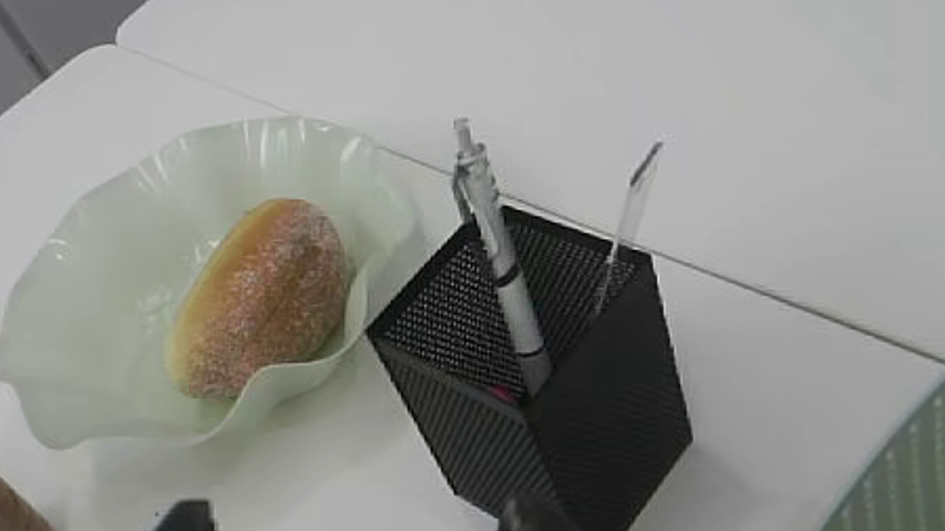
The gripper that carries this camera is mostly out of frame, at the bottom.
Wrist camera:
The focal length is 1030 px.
<question>The pen holder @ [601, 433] — how far ahead of the fingertips along the approach axis?</question>
<answer>7.9 inches</answer>
<question>How much approach distance remains between the fingertips and the silver pen @ [475, 187]?</question>
<answer>9.7 inches</answer>
<question>Does the pen holder lie left or right of the jaws?</question>
<answer>right</answer>
